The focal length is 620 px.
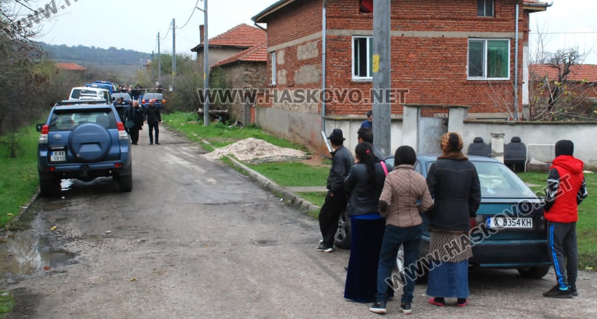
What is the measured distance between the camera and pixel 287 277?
7219mm

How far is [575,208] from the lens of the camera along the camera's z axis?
258 inches

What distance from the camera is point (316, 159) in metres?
19.3

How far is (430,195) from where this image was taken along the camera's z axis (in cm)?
603

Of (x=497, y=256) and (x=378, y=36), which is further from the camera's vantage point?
(x=378, y=36)

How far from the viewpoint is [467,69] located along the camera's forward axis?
20.3m

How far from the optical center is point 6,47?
13.2 metres

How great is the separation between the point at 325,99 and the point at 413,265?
14.0 m

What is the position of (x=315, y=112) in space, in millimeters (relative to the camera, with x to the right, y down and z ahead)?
(570, -1570, 20672)

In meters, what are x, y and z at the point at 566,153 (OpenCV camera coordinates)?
(2.85, -0.06, 6.59)

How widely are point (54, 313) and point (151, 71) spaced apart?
76.7m

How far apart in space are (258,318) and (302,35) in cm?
1695

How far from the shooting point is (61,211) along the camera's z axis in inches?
463

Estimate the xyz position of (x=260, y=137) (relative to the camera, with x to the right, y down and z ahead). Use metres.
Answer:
(-1.57, -0.93, 25.50)

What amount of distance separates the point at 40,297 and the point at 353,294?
328 centimetres

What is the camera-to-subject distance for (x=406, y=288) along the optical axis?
6005 millimetres

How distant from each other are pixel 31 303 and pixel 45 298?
18 centimetres

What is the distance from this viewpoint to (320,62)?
1992 centimetres

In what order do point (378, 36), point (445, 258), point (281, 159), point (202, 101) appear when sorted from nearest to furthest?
point (445, 258)
point (378, 36)
point (281, 159)
point (202, 101)

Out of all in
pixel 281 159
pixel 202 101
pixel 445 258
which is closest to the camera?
pixel 445 258

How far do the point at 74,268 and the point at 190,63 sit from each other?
5045 centimetres

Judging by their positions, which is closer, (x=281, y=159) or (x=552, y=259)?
(x=552, y=259)

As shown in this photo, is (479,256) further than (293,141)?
No
